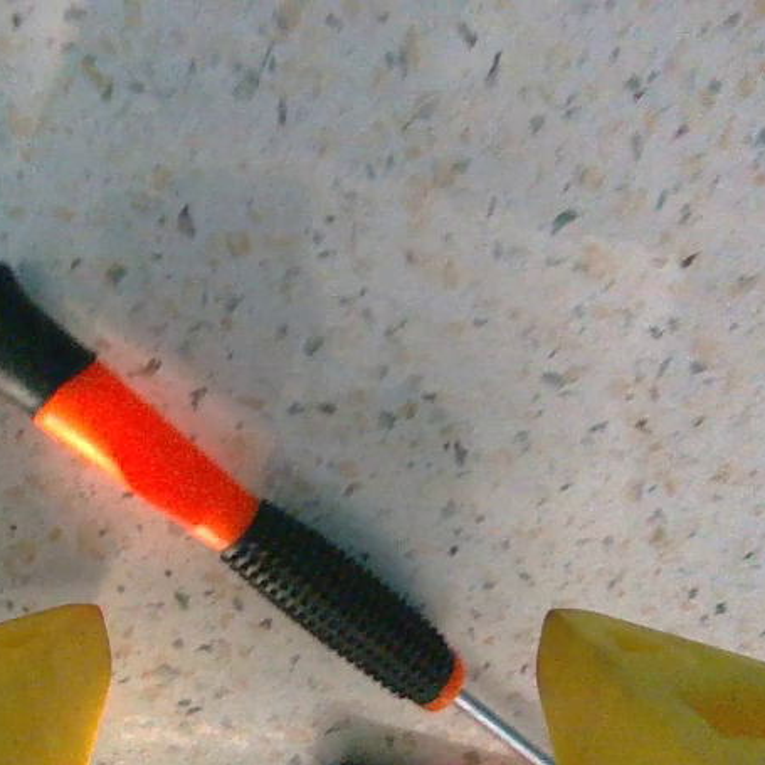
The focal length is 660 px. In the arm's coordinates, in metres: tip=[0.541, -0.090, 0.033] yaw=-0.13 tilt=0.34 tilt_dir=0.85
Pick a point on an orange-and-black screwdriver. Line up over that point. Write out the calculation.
Orange-and-black screwdriver: pixel (195, 505)
Spot straight below the gripper: (311, 613)
Error right in the image ≈ -0.018 m
Error up in the image ≈ 0.019 m
Image right, in the arm's axes = (cos(yaw), sin(yaw)) = (cos(-0.13), sin(-0.13)) = (0.992, -0.130)
Image up, in the arm's axes = (-sin(yaw), cos(yaw)) = (0.130, 0.992)
Move = error right * image right + error up * image up = -0.018 * (0.992, -0.130) + 0.019 * (0.130, 0.992) = (-0.015, 0.021) m
Goal = tip + move = (0.541, -0.090) + (-0.015, 0.021) = (0.526, -0.069) m
Distance to move = sqrt((-0.015)^2 + 0.021^2) = 0.026 m
Already lined up (within 0.02 m)? 0.026 >= 0.02, so no
